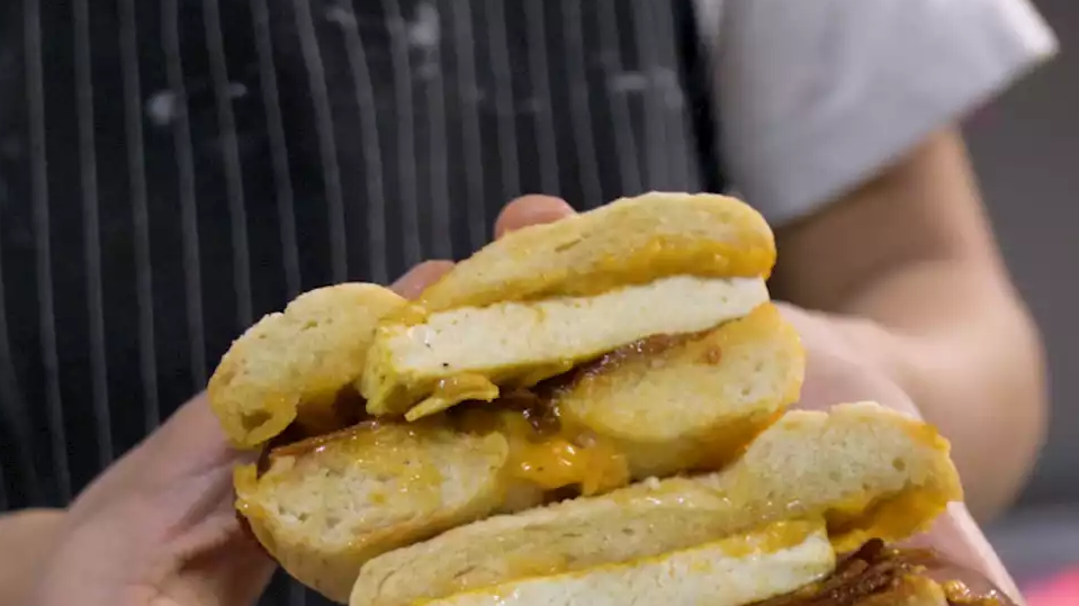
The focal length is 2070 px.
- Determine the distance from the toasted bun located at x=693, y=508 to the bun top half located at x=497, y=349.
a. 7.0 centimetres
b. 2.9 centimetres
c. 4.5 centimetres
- c
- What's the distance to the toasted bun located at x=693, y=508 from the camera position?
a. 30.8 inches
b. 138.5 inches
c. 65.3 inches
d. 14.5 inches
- d
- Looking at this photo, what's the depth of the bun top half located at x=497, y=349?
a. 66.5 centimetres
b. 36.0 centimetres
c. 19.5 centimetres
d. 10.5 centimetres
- b
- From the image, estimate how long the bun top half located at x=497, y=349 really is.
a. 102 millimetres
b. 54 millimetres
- a
